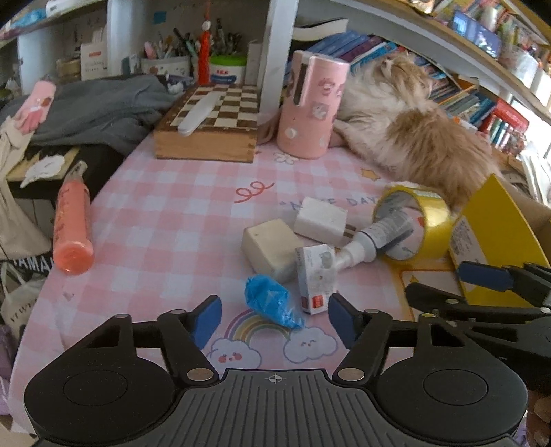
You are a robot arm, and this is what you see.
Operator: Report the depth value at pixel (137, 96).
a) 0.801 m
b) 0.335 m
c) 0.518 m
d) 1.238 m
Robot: b
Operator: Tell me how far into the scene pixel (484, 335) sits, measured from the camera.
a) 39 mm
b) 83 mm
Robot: b
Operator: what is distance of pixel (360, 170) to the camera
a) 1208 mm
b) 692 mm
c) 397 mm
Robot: c
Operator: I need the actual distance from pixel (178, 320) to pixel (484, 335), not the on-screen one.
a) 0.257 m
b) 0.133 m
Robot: b
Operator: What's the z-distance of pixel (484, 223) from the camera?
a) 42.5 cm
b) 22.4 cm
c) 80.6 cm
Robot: b
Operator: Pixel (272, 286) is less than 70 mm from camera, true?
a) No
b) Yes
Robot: a
